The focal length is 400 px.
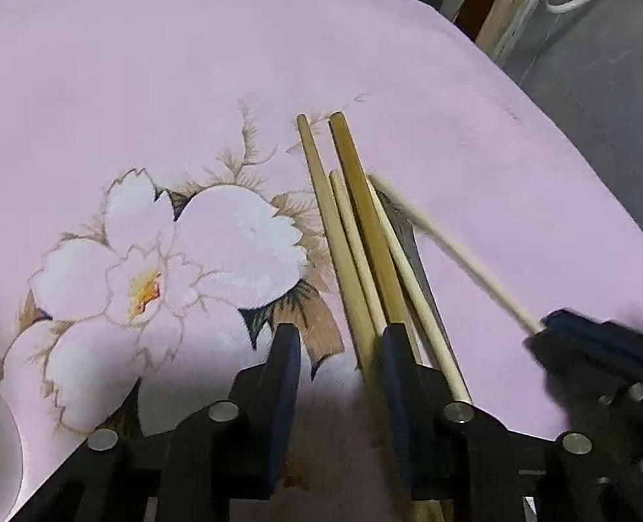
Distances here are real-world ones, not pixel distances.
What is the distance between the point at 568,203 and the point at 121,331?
232 mm

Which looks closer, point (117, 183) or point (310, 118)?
point (117, 183)

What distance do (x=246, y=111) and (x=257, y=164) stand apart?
1.39 inches

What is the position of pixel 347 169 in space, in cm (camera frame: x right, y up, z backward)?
(1.1, 4.0, -17.5)

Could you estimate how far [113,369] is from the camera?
0.358ft

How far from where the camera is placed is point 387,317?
0.14 metres

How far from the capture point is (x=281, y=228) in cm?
15.0

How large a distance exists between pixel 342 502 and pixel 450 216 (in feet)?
0.42

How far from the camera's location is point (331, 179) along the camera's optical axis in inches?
6.68

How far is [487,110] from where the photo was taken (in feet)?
0.77

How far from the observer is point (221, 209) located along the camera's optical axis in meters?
0.15

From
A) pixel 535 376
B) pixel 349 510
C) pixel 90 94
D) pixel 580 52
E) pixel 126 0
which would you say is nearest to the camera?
pixel 349 510

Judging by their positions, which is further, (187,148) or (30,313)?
(187,148)

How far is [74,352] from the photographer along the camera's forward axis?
0.11 metres

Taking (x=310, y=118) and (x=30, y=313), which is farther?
(x=310, y=118)

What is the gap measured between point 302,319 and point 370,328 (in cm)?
2.4

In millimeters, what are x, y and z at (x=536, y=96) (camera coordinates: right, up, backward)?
(505, 381, -787)

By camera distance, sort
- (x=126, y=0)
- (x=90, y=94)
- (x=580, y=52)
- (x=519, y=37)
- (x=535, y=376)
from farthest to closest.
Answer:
(x=519, y=37)
(x=580, y=52)
(x=126, y=0)
(x=90, y=94)
(x=535, y=376)

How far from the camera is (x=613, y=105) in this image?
1.987ft

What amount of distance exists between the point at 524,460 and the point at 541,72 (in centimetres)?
95.5

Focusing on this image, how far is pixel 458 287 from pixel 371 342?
4.7 cm

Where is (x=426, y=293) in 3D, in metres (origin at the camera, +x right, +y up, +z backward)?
(0.040, -0.013, -0.151)

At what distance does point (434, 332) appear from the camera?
0.458 ft
